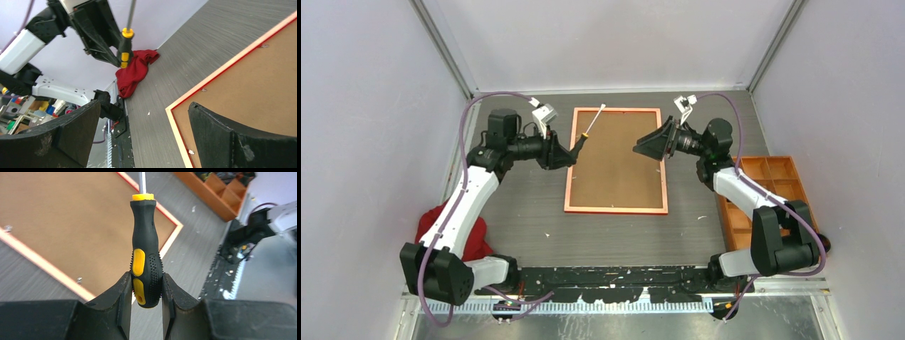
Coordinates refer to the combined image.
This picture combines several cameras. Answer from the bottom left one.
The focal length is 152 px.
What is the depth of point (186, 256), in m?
0.477
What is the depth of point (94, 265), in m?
0.353
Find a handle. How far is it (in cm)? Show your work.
Position in the image: (146, 252)
Opposite edges: (140, 194), (149, 308)
Size in the image = sqrt((149 - 140)**2 + (308 - 194)**2) = 114 px
Real size ~ 9.3 cm
Distance = focal length * real size / size in the image = 152 * 9.3 / 114 = 12.4 cm
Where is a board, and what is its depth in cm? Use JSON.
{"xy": [70, 224], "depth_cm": 35.5}
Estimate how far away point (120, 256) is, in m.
0.383
